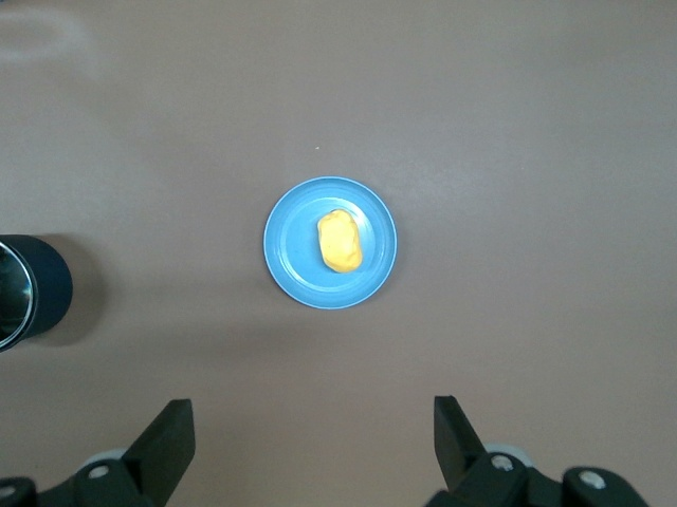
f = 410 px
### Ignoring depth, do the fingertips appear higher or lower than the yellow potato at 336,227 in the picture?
lower

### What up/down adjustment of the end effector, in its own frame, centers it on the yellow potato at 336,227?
0.050 meters up

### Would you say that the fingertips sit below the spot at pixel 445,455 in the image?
no

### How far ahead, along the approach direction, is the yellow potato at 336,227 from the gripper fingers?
~0.425 meters

